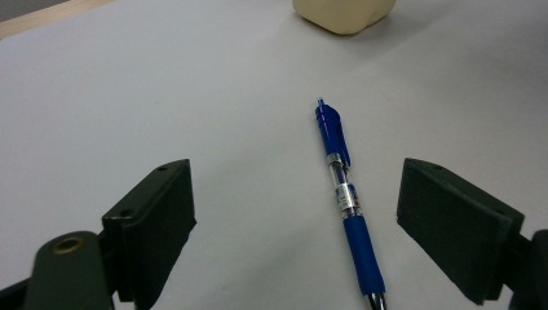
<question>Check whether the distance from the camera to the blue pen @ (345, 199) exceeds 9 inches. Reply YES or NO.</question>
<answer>NO.</answer>
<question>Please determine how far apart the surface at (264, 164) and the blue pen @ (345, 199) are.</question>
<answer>About 2.3 inches.</answer>
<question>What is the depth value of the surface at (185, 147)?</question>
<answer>About 7.8 inches.</answer>
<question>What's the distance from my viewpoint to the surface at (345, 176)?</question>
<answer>About 6.7 inches.</answer>
